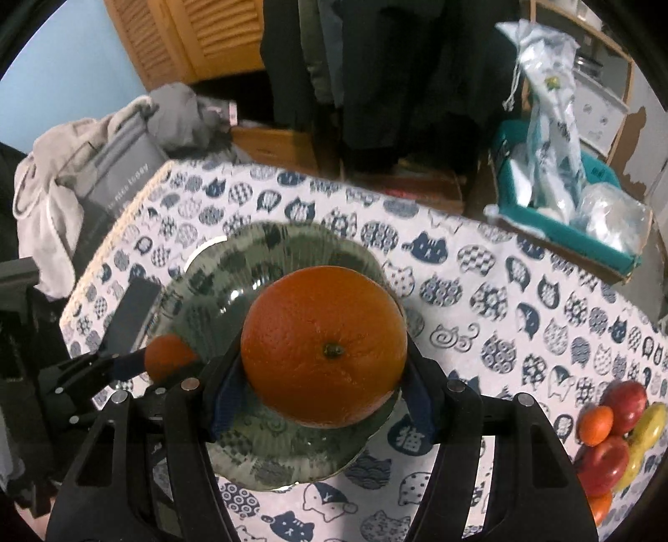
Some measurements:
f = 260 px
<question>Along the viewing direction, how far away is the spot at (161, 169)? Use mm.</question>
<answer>411 mm</answer>
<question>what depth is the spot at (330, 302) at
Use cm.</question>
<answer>8.7 cm</answer>
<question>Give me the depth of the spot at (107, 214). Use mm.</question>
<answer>373 mm</answer>
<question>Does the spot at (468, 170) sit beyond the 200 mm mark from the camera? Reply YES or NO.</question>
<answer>YES</answer>
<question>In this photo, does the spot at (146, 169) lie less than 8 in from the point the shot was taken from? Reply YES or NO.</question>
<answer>NO</answer>
